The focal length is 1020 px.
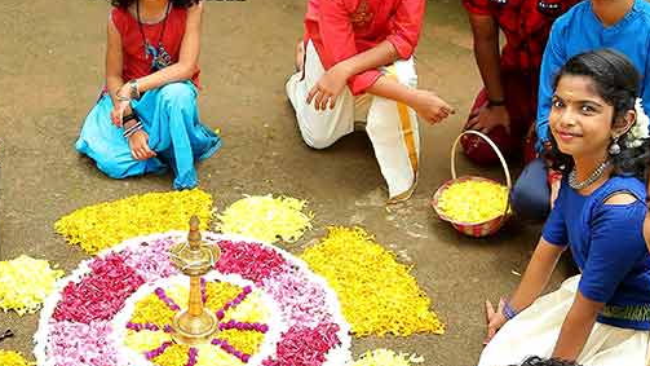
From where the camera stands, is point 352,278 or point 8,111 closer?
point 352,278

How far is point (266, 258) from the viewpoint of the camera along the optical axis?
496 cm

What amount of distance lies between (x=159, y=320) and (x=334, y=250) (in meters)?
1.01

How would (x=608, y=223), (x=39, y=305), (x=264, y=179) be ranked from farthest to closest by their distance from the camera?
(x=264, y=179) > (x=39, y=305) > (x=608, y=223)

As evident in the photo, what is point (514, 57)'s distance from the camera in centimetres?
564

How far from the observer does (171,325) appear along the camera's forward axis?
14.6 ft

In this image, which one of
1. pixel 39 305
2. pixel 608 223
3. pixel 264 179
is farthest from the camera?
pixel 264 179

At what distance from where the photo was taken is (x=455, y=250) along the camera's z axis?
204 inches

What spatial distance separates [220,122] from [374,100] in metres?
1.03

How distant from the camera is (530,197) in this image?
5.11 meters

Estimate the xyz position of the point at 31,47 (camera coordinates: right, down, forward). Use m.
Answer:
(-2.00, -0.93, 6.86)

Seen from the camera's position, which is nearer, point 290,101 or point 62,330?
point 62,330

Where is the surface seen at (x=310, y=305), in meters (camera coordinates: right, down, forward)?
(-0.07, 0.56, 4.68)

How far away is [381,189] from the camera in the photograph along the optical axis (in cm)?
563

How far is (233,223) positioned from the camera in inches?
205

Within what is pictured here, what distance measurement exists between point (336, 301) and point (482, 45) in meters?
1.75

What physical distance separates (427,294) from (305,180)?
1.12 m

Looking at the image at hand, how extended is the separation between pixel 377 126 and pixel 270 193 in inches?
26.7

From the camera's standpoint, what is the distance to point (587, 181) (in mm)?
4103

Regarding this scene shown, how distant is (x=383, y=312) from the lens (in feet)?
15.4

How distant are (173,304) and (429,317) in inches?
45.7

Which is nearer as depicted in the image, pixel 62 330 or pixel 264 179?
pixel 62 330

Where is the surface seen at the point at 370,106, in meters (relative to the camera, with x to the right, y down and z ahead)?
(0.24, -0.42, 5.78)
